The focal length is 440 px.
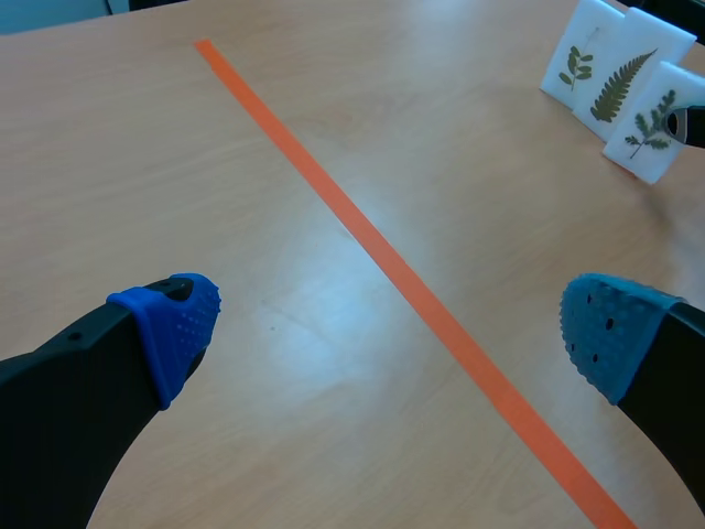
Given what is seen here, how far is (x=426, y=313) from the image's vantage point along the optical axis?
29.9cm

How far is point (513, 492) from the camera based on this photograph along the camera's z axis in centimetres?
24.3

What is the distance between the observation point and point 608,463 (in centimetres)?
25.5

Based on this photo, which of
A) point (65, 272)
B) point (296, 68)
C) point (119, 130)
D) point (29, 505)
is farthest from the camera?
point (296, 68)

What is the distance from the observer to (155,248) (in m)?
0.31

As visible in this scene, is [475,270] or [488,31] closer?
[475,270]

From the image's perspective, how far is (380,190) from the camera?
1.164 ft

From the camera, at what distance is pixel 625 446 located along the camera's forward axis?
0.855 feet

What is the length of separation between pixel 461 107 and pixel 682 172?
0.21m

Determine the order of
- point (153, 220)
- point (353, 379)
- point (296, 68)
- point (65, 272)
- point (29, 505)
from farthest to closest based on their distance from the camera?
point (296, 68) > point (153, 220) > point (65, 272) > point (353, 379) > point (29, 505)

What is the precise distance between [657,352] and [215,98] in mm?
408

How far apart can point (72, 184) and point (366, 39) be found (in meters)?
0.33

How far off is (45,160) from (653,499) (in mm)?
485

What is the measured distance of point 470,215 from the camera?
34.7 cm

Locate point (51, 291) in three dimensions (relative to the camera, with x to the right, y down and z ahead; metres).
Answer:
(-0.203, 0.012, 0.285)

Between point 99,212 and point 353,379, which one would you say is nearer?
point 353,379

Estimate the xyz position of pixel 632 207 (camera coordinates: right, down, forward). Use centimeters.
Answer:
(23.5, -5.5, 36.5)

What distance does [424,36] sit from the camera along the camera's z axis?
47.7cm

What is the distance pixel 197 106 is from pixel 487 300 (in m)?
0.30

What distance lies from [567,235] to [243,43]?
36.7cm

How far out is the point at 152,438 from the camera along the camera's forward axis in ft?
0.80

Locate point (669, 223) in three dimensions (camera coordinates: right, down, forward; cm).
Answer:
(26.2, -4.2, 35.9)
